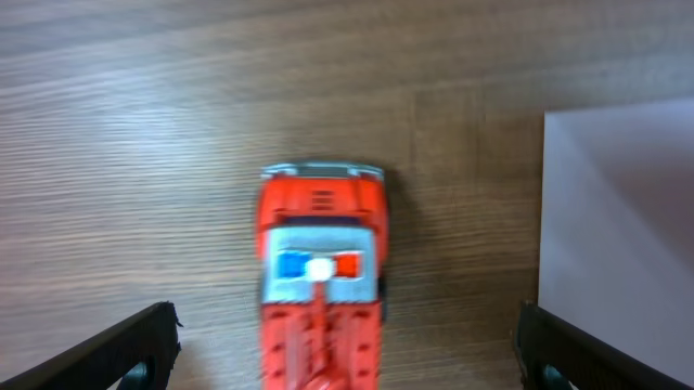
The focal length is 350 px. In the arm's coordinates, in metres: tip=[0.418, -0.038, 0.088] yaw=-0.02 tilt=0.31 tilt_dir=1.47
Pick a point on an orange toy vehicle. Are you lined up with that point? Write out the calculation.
Orange toy vehicle: pixel (321, 233)
Going straight down, the gripper lands at: (342, 275)
Offset right in the image ≈ -0.008 m
Offset up in the image ≈ 0.015 m
Image right, in the arm's axes = (cos(yaw), sin(yaw)) = (cos(-0.02), sin(-0.02)) = (1.000, -0.020)
Image up, in the arm's axes = (-sin(yaw), cos(yaw)) = (0.020, 1.000)
Move = offset right · image right + offset up · image up = -0.008 · (1.000, -0.020) + 0.015 · (0.020, 1.000) = (-0.008, 0.015) m
Target = tip + move = (0.418, -0.038) + (-0.008, 0.015) = (0.410, -0.023) m
Length of the move = √((-0.008)² + 0.015²) = 0.017 m
Lined up (within 0.02 m)? 0.017 < 0.02, so yes
